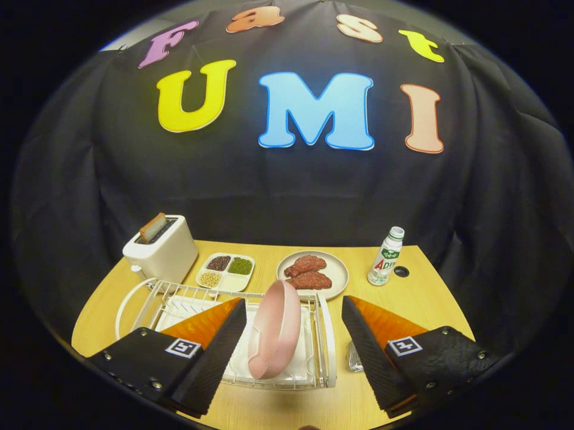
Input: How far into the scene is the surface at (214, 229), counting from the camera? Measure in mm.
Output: 712 millimeters.
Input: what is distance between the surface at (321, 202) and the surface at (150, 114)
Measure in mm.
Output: 752 millimeters.
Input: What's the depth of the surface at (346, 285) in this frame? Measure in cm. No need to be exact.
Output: 46 centimeters.
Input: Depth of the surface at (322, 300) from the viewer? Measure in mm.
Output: 328 millimeters.
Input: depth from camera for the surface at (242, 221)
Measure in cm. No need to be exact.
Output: 69 centimeters.
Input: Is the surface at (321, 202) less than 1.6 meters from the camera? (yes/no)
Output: Yes.
